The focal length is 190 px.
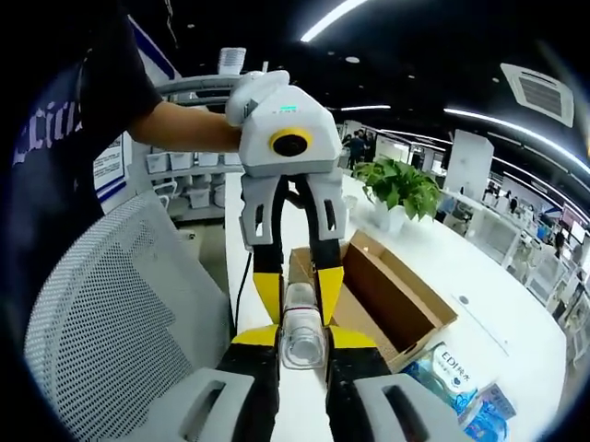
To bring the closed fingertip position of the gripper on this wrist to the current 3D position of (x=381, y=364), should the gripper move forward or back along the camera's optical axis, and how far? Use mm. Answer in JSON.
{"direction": "back", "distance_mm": 66}

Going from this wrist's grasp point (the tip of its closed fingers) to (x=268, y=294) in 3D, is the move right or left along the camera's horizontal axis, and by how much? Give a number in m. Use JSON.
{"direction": "left", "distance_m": 0.038}

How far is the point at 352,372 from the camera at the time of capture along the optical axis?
0.200 ft

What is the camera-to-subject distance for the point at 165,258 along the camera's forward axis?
20.8 centimetres

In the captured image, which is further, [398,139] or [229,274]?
[398,139]

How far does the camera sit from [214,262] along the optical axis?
163.0cm

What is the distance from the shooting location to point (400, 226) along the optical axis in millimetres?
779

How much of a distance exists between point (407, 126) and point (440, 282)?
6.167 metres

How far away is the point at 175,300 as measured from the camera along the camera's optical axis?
0.659 ft

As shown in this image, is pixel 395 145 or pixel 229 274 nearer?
pixel 229 274

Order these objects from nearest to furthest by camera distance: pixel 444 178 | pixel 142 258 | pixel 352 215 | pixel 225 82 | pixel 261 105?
pixel 261 105
pixel 142 258
pixel 352 215
pixel 225 82
pixel 444 178

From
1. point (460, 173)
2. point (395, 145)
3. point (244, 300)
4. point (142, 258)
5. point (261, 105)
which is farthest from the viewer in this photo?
point (395, 145)

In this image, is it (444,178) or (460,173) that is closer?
(460,173)

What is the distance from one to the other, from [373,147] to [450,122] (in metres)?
2.643

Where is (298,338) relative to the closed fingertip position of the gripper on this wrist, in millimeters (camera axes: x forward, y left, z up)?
(-24, 15, -5)

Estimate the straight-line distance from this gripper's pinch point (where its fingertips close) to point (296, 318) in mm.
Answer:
17

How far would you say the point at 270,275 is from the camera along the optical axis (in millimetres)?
144

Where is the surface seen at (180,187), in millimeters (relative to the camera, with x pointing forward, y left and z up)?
(2115, 1619, 641)

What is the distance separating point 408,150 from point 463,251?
553.2 centimetres

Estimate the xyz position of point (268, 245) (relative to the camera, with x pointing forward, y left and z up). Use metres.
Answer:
(0.150, 0.028, -0.007)

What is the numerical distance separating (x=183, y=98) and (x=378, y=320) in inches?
160.43

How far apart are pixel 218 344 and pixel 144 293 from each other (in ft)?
0.545

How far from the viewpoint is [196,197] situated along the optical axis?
7.091 ft

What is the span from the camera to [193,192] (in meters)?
2.110

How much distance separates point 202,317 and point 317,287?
0.703ft

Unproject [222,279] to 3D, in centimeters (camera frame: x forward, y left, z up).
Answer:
(145.8, 66.2, -35.0)

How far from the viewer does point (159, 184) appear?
1.788 meters
